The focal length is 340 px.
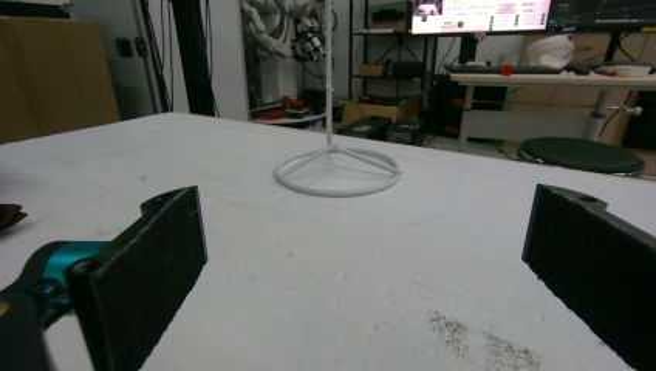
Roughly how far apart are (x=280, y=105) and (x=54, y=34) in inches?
70.99

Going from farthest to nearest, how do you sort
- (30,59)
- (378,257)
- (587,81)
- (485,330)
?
(30,59) → (587,81) → (378,257) → (485,330)

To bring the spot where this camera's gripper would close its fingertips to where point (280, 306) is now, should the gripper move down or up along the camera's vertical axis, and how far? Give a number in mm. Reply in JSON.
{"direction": "down", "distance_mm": 57}

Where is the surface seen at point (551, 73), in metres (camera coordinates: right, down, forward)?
(0.898, -0.453, 1.334)

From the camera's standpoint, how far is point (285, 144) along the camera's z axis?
0.467m

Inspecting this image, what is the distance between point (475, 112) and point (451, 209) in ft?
5.311

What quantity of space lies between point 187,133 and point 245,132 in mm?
91

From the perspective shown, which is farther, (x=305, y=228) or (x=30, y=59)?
(x=30, y=59)

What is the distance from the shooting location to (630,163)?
0.906 metres

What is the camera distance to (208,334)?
0.539ft

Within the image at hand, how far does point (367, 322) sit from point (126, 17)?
2498mm

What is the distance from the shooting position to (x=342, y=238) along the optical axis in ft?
0.793

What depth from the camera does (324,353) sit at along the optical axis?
15.3 cm

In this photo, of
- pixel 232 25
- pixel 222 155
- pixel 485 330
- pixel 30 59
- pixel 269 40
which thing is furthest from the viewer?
pixel 269 40

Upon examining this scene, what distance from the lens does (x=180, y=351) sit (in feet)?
0.510

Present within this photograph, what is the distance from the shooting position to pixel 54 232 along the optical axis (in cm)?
25.6

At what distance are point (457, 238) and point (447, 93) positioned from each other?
2.781 m

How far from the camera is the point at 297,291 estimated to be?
191 millimetres

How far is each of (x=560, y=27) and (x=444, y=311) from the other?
5.880 ft

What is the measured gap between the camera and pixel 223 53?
8.352 ft

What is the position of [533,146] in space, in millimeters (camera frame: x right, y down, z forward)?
(657, -129, 1066)

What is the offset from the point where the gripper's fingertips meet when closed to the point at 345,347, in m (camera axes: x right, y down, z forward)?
(0.000, 0.067, 0.044)

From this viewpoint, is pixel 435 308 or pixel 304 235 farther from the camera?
pixel 304 235

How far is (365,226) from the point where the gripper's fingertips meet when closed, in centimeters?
14.9

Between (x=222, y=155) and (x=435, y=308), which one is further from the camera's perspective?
(x=222, y=155)

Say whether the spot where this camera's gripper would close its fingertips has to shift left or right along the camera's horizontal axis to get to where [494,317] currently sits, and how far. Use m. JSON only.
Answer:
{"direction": "right", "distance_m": 0.076}

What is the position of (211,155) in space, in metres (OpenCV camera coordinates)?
(-0.148, -0.040, 0.428)
